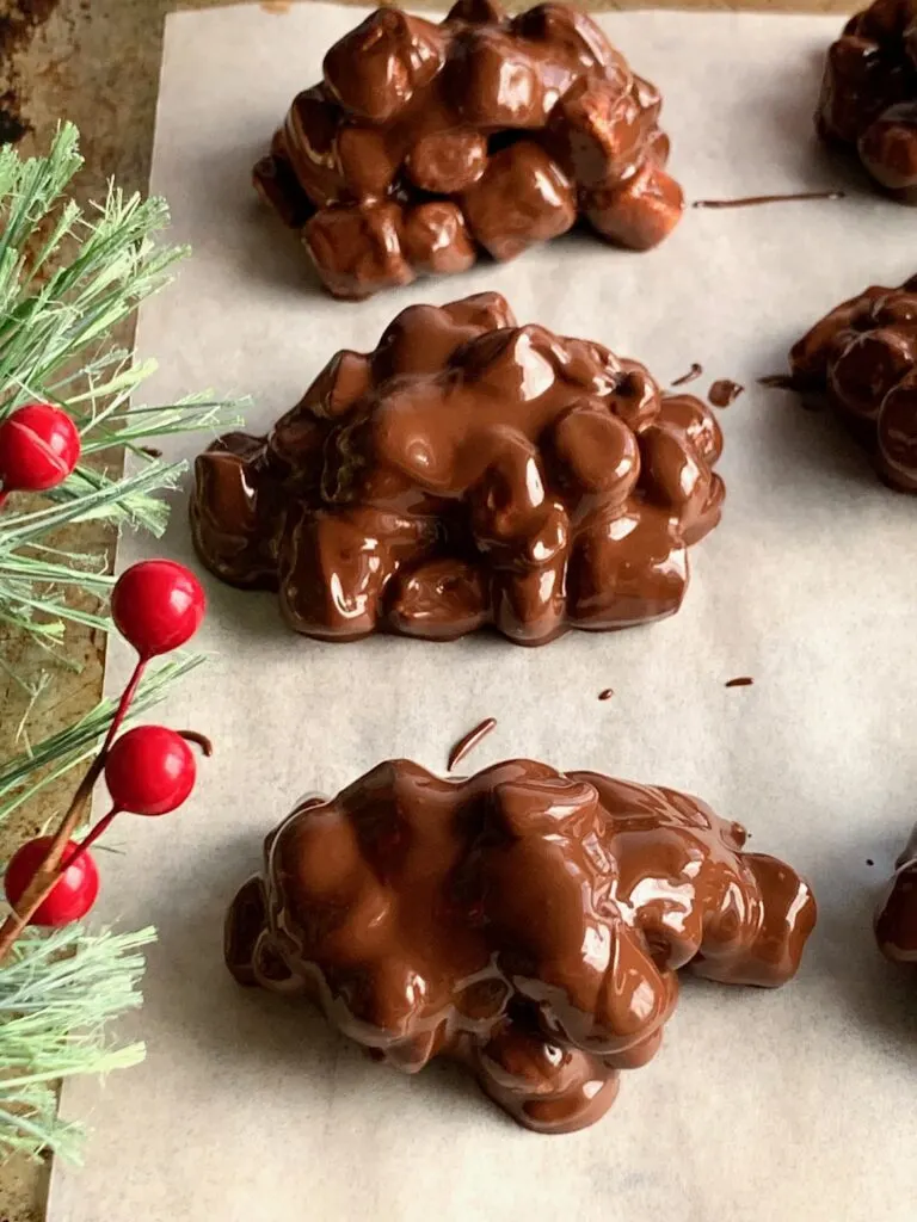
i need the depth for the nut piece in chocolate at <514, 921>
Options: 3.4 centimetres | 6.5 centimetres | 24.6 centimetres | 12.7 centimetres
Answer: 24.6 centimetres
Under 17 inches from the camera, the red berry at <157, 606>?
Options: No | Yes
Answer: Yes
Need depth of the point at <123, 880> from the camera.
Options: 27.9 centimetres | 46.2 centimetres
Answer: 27.9 centimetres
